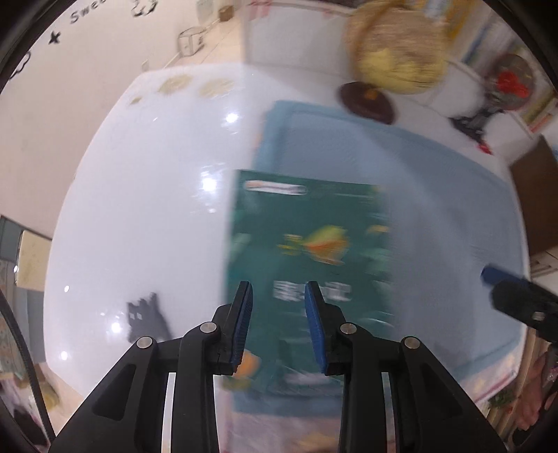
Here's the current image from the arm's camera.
green book in frame:
Yes.
the spot at <104, 184> depth from viewpoint:
29 centimetres.
viewer distance to the white table near <139, 208>:
28 centimetres.
light blue mat pixel:
<435, 194>
